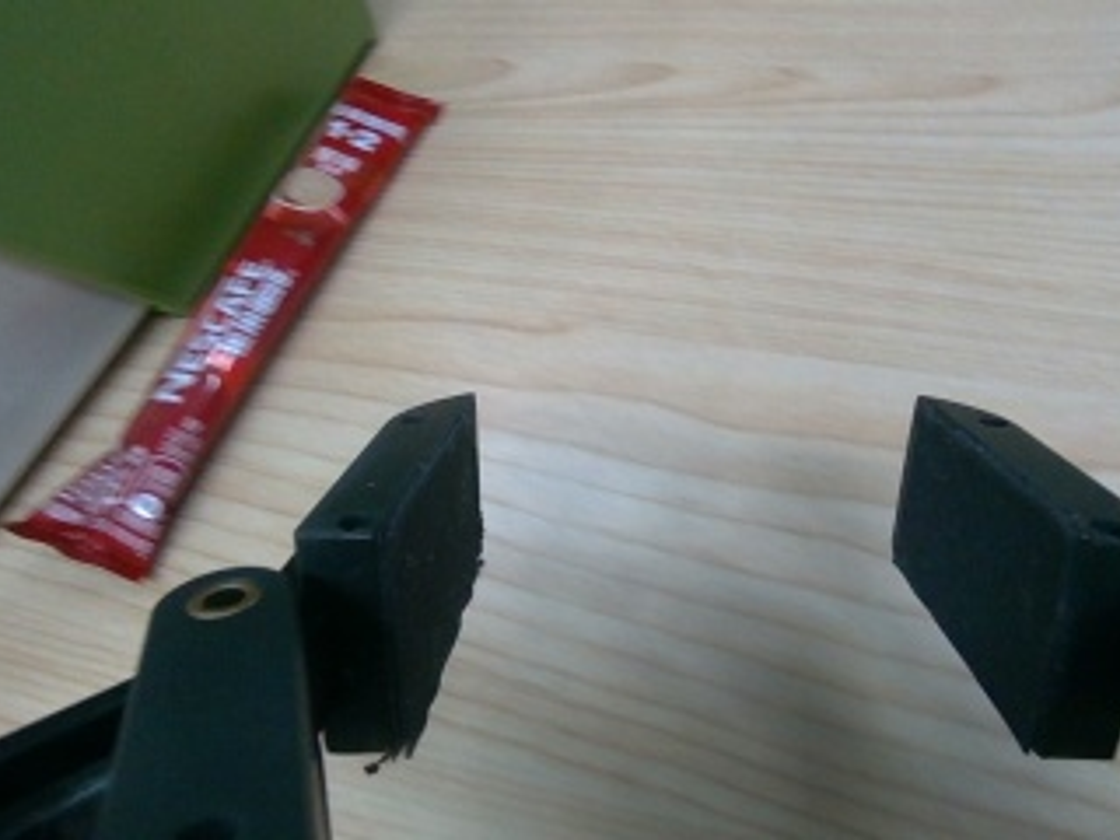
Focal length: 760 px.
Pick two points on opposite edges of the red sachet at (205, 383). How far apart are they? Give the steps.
True size ≈ 14.4 cm
Opposite edges: (73, 556), (425, 98)
Size in the image = √((425 - 73)² + (556 - 98)²) = 578 px
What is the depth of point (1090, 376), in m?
0.143
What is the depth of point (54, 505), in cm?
15.1
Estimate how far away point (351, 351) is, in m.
0.173
